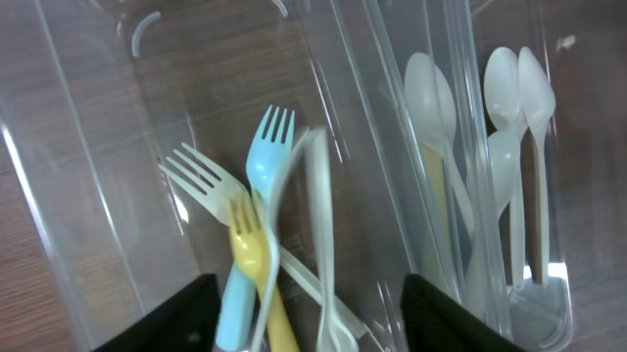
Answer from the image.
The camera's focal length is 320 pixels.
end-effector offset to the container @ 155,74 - 3.9in left; 1.7in up; 5.4in forward
